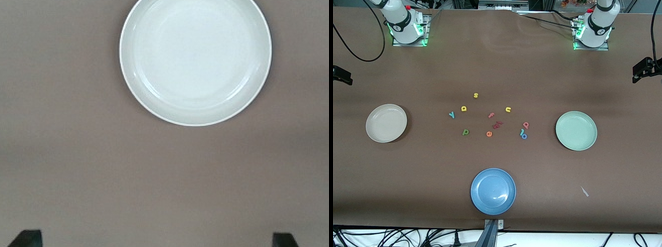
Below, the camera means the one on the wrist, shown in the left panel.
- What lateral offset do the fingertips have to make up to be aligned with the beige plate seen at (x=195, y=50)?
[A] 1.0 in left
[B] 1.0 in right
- B
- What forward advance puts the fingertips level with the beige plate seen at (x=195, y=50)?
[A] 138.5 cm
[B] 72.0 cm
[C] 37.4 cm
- C
